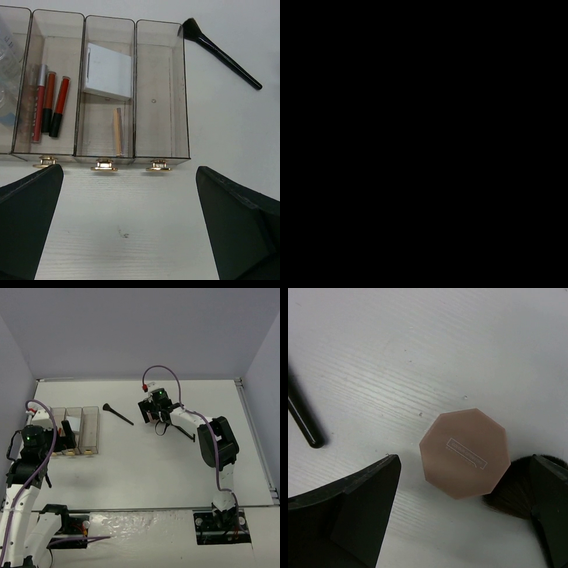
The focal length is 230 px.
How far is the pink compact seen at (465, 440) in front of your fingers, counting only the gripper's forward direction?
Around 0.7 inches.

